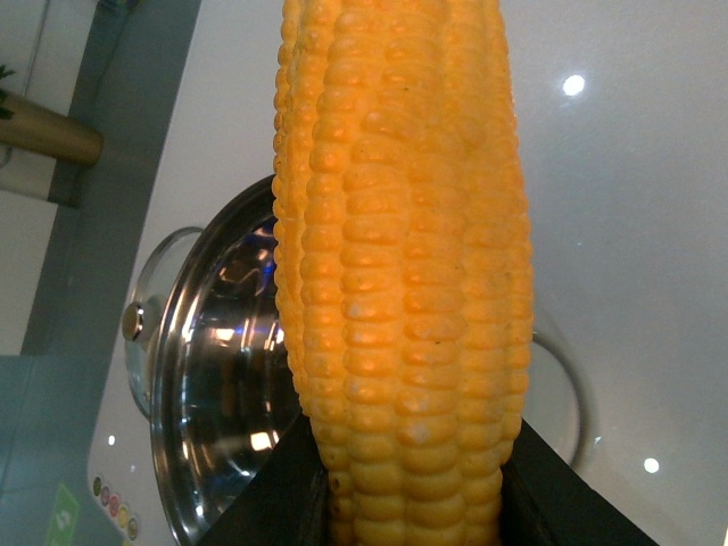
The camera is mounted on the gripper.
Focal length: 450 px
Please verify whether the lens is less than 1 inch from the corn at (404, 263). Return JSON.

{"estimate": false}

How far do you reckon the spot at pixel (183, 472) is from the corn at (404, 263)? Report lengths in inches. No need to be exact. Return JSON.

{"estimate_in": 11}

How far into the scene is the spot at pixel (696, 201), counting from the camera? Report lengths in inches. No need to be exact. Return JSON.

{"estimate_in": 10}

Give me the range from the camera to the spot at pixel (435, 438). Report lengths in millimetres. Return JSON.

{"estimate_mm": 65}

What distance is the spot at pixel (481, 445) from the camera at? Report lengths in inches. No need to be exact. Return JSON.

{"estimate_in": 3}

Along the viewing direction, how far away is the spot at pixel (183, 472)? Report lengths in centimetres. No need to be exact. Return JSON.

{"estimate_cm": 30}

